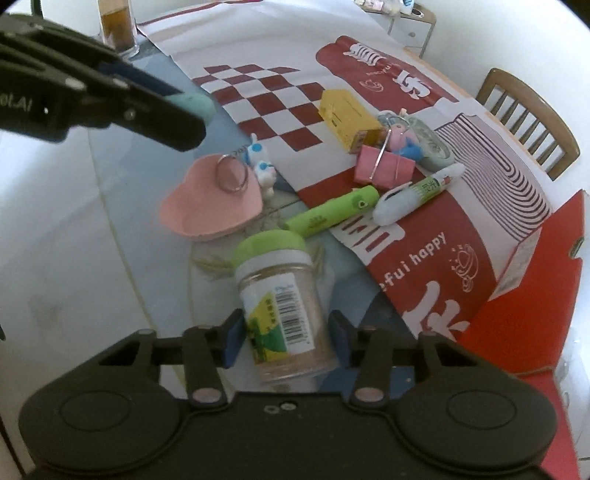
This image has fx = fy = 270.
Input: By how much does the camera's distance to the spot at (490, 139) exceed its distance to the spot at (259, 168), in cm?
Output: 8.4 cm
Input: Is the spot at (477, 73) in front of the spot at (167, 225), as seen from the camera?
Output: nope
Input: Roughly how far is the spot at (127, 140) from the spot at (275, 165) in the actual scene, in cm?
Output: 16.0 cm
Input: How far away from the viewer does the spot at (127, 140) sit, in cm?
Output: 23.0 cm
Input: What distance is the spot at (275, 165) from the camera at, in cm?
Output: 22.6 cm
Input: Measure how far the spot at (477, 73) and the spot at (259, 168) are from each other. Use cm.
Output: 112.4 cm
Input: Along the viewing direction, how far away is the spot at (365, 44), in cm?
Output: 39.7 cm
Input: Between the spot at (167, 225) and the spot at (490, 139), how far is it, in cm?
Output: 39.4 cm
